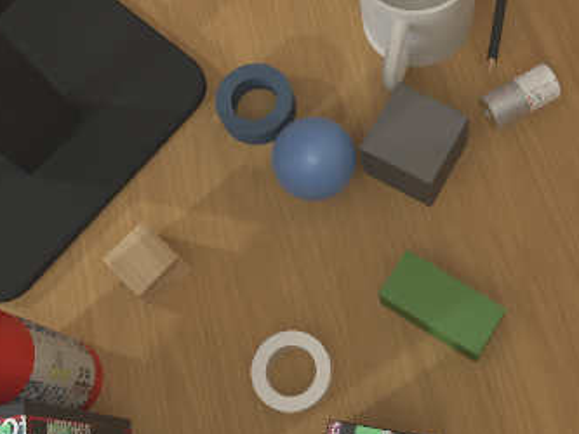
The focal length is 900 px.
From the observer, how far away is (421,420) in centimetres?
56.6

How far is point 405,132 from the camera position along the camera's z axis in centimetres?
56.5

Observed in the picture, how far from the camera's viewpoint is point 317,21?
25.75 inches

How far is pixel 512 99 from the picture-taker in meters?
0.588

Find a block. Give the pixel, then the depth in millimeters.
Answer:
(414,144), 562 millimeters

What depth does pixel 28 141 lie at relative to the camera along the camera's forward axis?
614mm

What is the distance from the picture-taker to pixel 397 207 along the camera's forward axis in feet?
1.988

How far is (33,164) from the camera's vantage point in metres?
0.637
